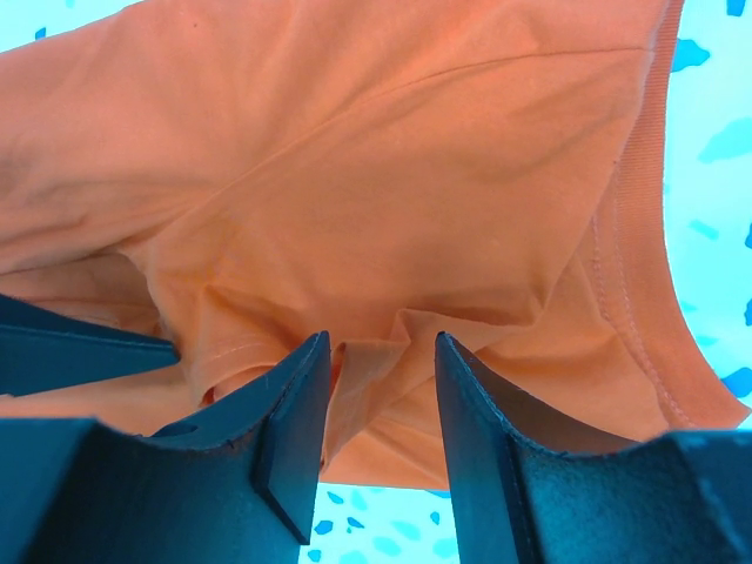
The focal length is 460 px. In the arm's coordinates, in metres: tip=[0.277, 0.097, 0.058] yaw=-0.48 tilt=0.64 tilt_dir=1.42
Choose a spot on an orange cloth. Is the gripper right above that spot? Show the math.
Orange cloth: at (241, 176)
Where the gripper would land: (401, 313)
Offset right in the picture ≈ -0.063 m
Offset up in the picture ≈ 0.051 m
Picture right, in the arm's axes = (cos(yaw), sin(yaw)) = (cos(-0.48), sin(-0.48)) = (0.887, -0.462)
Picture up, in the arm's axes = (-sin(yaw), cos(yaw)) = (0.462, 0.887)
Move = offset right × picture right + offset up × picture up = -0.063 × (0.887, -0.462) + 0.051 × (0.462, 0.887) = (-0.032, 0.074) m
Target = tip + move = (0.277, 0.097) + (-0.032, 0.074) = (0.245, 0.171) m
Length of the move = √((-0.032)² + 0.074²) = 0.081 m
Lined up (within 0.02 m)? 0.081 ≥ 0.02, so no
